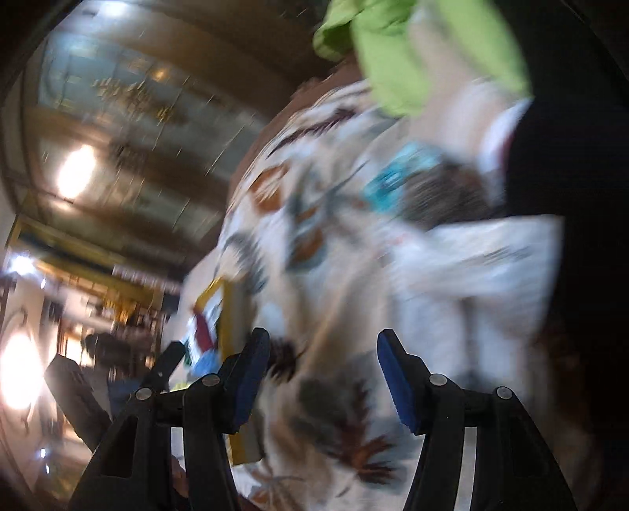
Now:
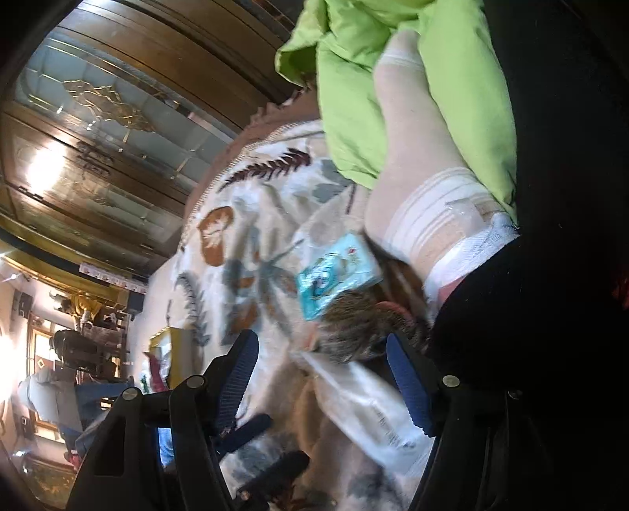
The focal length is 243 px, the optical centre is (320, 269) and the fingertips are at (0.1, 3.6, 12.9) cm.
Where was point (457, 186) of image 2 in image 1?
[487, 87]
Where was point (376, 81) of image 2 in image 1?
[410, 35]
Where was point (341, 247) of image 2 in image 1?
[404, 152]
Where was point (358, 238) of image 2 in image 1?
[418, 143]
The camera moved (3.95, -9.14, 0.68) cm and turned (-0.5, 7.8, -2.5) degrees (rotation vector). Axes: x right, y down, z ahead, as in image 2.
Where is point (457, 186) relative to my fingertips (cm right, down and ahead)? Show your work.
Match in image 1: (487, 87)
Lens distortion: too large to triangulate
Depth ≈ 12.4 cm
Right of the camera ≈ 8.3 cm
Down from the camera ≈ -5.0 cm
Offset = (right, down, depth) − fingertips = (8.3, -5.0, 12.4) − (0.1, 3.6, 12.9) = (8.2, -8.6, -0.5) cm
Would closing now pinch that exact spot? no
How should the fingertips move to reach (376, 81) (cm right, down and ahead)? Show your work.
Match in image 1: (410, 35)
Lens distortion: too large to triangulate
Depth ≈ 15.1 cm
Right of the camera ≈ 4.6 cm
Down from the camera ≈ -15.5 cm
Offset = (right, down, depth) − fingertips = (4.6, -15.5, 15.1) − (0.1, 3.6, 12.9) = (4.5, -19.1, 2.2) cm
Would closing now pinch that exact spot? no
